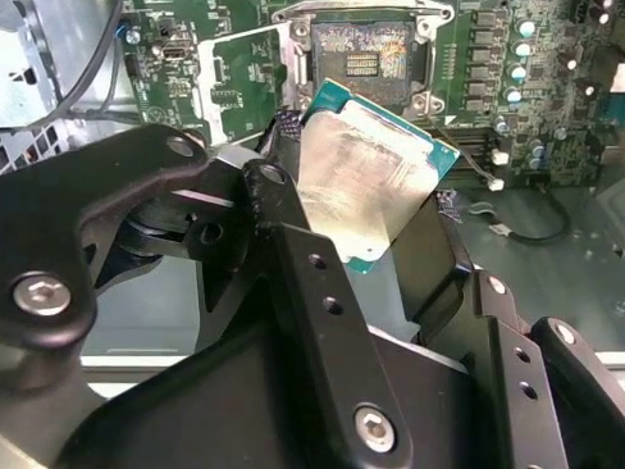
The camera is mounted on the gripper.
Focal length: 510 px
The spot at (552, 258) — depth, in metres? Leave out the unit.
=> 0.295
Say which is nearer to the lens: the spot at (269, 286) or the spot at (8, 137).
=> spot at (269, 286)
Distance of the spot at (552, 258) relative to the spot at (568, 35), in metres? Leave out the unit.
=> 0.129
